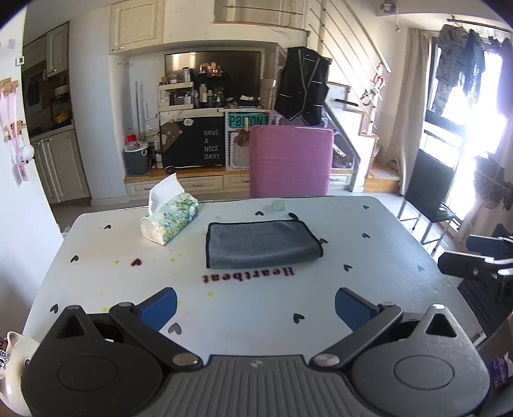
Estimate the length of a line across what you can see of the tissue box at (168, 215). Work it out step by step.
Real span ≈ 9.1 cm
Opposite edges: (160, 206), (181, 230)
Span in the image = √((181 - 160)² + (230 - 206)²) = 32 px
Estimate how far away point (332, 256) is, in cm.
63.4
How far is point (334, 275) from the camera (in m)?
0.58
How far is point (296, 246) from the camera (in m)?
0.62
